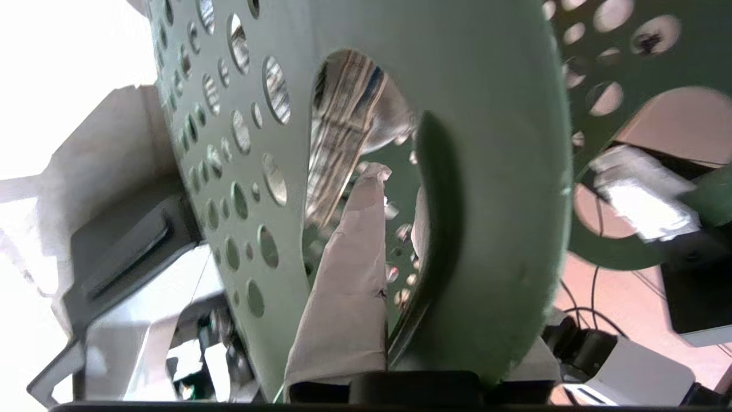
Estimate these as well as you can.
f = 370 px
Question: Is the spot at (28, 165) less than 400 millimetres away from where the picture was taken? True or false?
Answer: False.

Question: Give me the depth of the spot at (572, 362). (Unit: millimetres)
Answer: 467 millimetres.

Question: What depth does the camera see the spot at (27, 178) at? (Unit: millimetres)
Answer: 501 millimetres.

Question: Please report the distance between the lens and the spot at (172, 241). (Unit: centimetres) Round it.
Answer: 36 centimetres.

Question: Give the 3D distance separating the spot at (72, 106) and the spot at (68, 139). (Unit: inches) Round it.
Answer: 2 inches.

